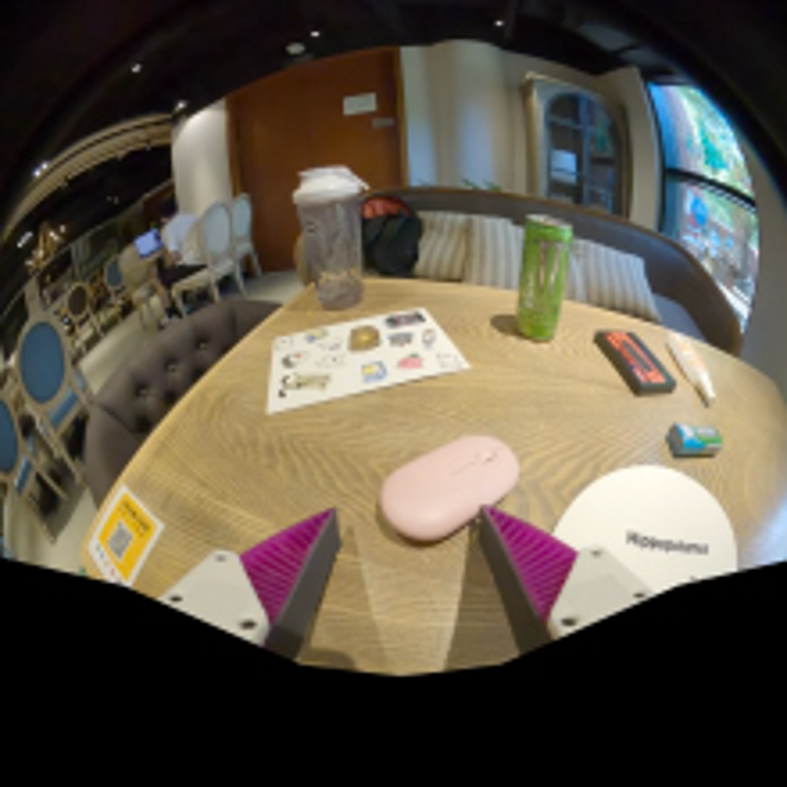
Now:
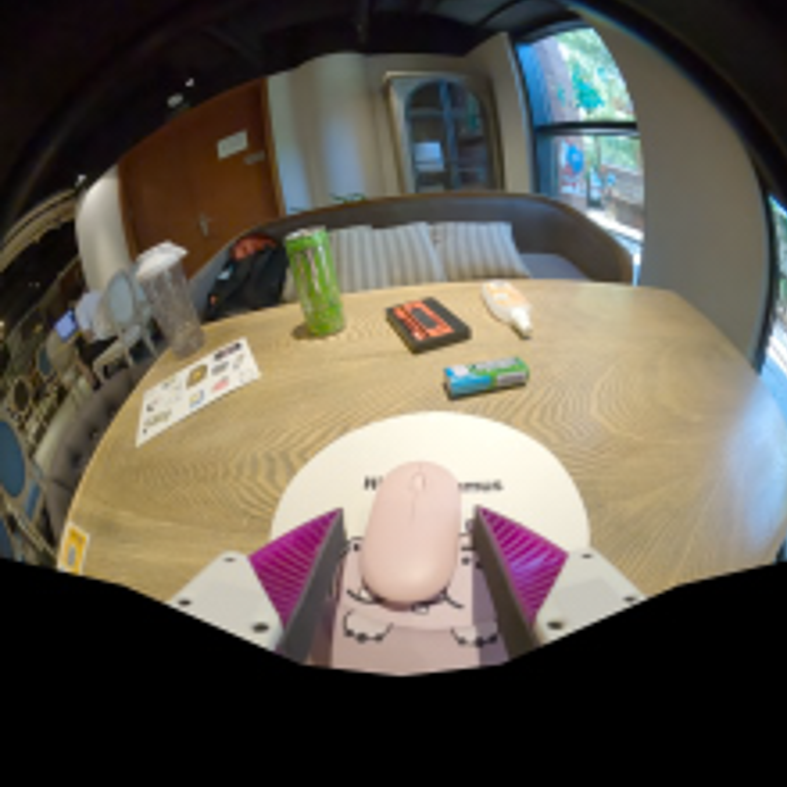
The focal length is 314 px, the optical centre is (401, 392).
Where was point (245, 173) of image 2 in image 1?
[371, 135]
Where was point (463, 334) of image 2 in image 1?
[670, 387]
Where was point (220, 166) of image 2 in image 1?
[344, 122]
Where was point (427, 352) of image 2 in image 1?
[644, 396]
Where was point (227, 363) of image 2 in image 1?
[410, 335]
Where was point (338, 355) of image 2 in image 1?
[560, 371]
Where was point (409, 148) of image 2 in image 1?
[546, 153]
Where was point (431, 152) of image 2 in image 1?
[566, 162]
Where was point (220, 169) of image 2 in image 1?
[344, 125]
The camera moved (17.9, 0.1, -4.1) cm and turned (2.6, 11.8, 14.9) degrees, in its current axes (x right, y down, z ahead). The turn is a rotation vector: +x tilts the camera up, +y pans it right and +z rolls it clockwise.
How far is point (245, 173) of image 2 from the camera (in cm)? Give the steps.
Same point in image 1: (371, 135)
Lens distortion: too large to triangulate
Depth by eye ≈ 216.2 cm
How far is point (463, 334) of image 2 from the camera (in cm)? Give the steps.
Same point in image 1: (670, 387)
Lens distortion: too large to triangulate
Depth by eye ≈ 37.1 cm
